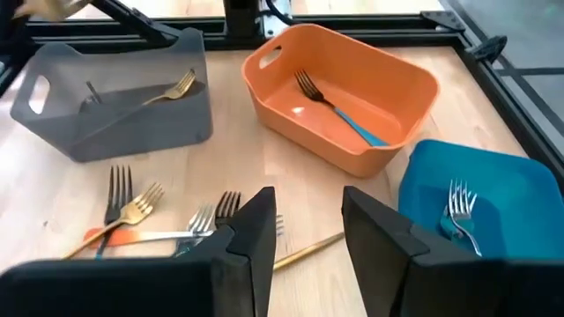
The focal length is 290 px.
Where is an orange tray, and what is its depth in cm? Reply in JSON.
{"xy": [382, 91], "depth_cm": 38.0}
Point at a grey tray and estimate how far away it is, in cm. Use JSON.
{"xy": [115, 128], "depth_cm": 31.0}
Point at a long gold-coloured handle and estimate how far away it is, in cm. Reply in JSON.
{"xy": [322, 245], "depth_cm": 28.8}
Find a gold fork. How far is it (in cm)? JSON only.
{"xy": [137, 210], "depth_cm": 30.7}
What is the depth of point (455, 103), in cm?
41.5
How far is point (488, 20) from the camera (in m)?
2.133
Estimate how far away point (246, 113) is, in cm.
39.8
